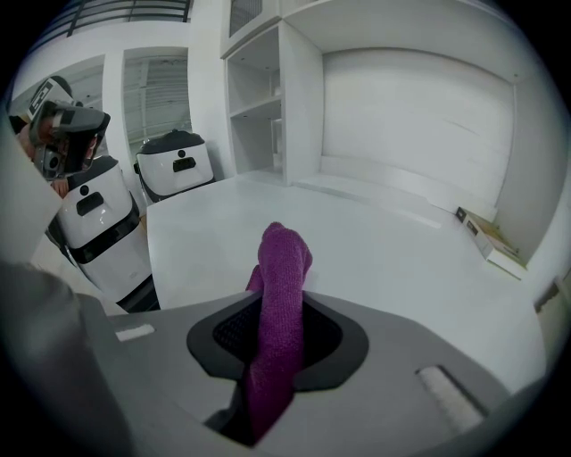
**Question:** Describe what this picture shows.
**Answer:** A fisheye view shows a purple fabric-like item in front of a white tabletop, with white shelving behind it and white-and-black machines to the left.

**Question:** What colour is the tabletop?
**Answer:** The tabletop is white.

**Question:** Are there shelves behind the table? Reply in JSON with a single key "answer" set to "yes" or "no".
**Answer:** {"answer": "yes"}

**Question:** Which is nearer to us in this shot, point [238, 265] or the purple cloth at [284, 268]?
**Answer:** the purple cloth at [284, 268]

**Question:** How much distance lies between point [310, 126] and the purple cloth at [284, 268], point to point?
**Answer:** 469 millimeters

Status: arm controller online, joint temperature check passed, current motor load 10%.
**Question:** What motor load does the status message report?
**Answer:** The reported motor load is 10%.

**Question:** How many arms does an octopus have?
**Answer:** An octopus has eight arms.

